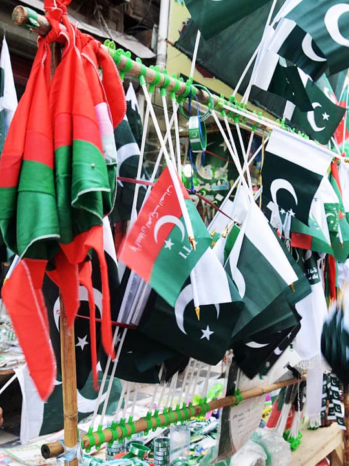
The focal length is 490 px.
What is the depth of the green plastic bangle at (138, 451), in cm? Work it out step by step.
Edge pixels: (127, 446), (150, 454)
Actual size: about 13.0 cm
Size in the image = sqrt((150 - 127)^2 + (454 - 446)^2) = 24 px
Distance = focal length * actual size / size in the image = 490 * 13.0 / 24 = 265.4 cm
